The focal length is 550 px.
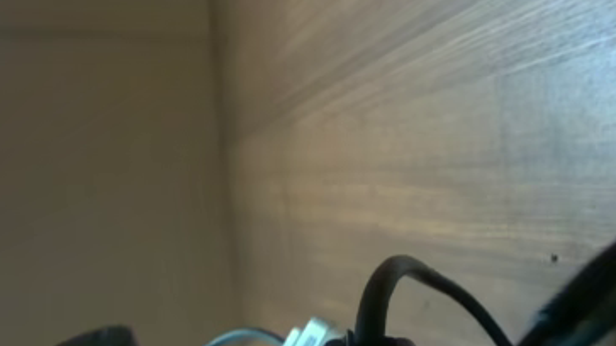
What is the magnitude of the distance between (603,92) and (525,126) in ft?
0.171

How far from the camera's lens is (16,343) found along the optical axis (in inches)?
29.98

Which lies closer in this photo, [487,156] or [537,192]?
[537,192]

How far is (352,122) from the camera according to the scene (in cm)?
47.0

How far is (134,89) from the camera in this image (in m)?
0.823

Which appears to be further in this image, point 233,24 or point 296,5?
point 233,24

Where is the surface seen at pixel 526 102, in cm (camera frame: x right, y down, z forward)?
(11.7, -3.8, 28.3)

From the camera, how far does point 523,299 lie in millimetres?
300

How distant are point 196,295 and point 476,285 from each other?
0.588 meters

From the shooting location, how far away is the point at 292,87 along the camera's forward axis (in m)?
0.585

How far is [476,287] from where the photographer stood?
1.108 ft

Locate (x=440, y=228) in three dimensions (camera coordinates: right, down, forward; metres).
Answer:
(0.090, 0.037, 0.366)

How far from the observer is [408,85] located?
1.268 feet

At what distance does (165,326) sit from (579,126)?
0.713 m

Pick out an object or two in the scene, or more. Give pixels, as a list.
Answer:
- cables [610, 280]

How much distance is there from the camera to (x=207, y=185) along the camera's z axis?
2.819ft

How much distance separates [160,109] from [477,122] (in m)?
0.607
